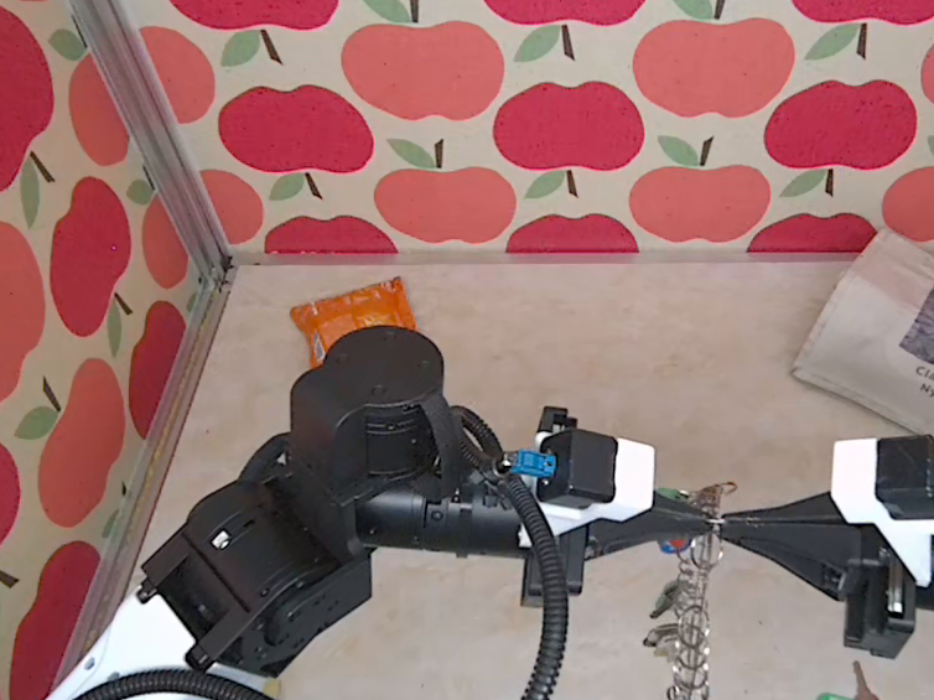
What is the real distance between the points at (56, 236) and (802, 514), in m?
0.827
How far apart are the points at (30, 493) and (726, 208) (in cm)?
86.9
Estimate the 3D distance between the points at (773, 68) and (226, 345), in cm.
76.2
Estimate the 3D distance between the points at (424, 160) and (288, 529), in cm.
80.4
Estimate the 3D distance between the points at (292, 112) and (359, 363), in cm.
78.2
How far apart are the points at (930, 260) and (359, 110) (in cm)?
75.2
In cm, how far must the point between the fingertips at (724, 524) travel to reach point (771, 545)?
2.9
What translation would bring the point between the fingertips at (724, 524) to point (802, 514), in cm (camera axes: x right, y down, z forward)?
3.8, -1.0, -2.6
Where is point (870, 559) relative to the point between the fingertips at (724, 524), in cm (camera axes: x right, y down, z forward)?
6.7, 0.7, -5.2
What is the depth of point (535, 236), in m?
1.261
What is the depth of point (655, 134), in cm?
114.0
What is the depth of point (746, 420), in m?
1.081
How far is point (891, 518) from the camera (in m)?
0.421
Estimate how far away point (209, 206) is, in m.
1.227
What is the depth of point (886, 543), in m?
0.433
